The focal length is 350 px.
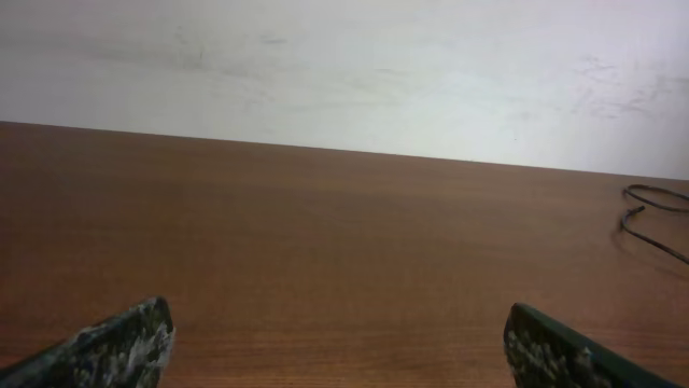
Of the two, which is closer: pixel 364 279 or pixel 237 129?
pixel 364 279

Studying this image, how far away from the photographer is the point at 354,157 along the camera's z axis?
610 millimetres

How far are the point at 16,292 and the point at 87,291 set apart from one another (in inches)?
2.05

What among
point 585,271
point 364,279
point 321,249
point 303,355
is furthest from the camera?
point 585,271

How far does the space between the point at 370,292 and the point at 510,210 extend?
0.295 m

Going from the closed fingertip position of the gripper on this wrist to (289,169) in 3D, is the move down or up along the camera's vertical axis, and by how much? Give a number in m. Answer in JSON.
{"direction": "up", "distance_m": 0.072}

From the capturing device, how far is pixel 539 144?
657mm

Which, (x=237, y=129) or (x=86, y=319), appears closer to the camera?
(x=86, y=319)

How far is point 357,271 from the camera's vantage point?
14.36 inches

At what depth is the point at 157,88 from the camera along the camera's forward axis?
545 millimetres

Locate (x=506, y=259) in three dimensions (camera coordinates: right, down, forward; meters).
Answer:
(0.193, 0.077, 0.417)

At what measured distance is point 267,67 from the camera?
0.543m

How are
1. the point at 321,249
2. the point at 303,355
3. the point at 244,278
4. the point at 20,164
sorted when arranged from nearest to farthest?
the point at 303,355, the point at 244,278, the point at 321,249, the point at 20,164

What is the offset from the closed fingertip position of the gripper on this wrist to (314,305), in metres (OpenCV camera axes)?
(-0.027, 0.067, 0.224)

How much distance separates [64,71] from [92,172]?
0.188 metres

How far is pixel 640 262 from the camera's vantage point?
447 millimetres

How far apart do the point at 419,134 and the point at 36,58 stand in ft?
1.980

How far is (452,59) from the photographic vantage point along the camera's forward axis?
563 mm

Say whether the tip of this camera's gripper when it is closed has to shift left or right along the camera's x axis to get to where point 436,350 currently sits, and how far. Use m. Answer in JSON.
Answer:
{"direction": "right", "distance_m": 0.078}

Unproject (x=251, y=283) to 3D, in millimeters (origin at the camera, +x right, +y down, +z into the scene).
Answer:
(-89, 85, 331)

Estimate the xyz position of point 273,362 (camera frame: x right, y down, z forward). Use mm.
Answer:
(-55, 128, 265)

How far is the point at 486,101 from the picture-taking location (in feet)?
1.984

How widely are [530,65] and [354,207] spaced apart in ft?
1.283

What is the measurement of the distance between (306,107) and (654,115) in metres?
0.645

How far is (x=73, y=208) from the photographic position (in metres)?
0.390

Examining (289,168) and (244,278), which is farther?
(289,168)

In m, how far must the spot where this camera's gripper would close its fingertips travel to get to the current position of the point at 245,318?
0.229
